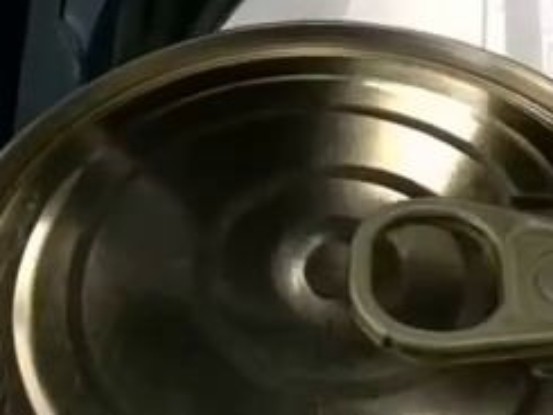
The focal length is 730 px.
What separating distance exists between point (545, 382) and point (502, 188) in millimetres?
24

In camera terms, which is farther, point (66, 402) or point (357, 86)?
point (357, 86)

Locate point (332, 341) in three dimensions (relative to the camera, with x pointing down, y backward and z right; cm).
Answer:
(1.5, -8.0, 0.6)

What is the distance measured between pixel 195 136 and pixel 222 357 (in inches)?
1.14

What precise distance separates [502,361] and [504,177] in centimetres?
2.3

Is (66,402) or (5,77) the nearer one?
(66,402)

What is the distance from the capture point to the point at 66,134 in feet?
0.297

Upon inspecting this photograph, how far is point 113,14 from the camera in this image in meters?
0.094

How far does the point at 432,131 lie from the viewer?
0.092m

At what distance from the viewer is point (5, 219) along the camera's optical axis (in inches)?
3.32

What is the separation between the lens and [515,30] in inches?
8.14

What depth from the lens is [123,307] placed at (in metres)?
0.082

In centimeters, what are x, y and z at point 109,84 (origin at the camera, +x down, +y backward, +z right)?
(-1.6, -9.4, -2.2)

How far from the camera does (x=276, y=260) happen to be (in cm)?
8.6

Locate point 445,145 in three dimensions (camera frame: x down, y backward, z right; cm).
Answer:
(-0.8, -9.1, 2.1)

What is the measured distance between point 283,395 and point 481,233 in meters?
0.029

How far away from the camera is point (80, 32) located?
0.091 m

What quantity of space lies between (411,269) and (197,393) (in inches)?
1.09

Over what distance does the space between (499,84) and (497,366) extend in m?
0.036

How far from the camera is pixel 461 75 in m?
0.095
